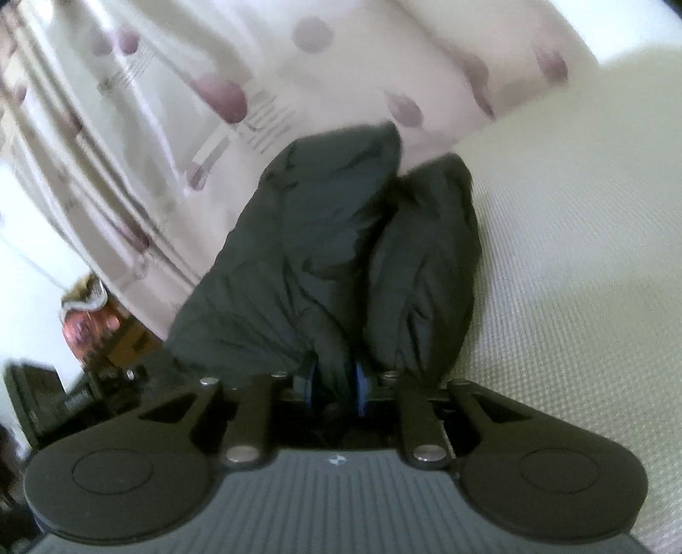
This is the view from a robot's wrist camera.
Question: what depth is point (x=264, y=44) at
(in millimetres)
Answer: 430 millimeters.

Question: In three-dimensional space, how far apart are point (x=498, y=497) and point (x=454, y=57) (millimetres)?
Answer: 556 millimeters.

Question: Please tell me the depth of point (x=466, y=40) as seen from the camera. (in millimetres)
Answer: 360 millimeters.

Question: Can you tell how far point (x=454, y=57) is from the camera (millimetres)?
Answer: 389 millimeters.

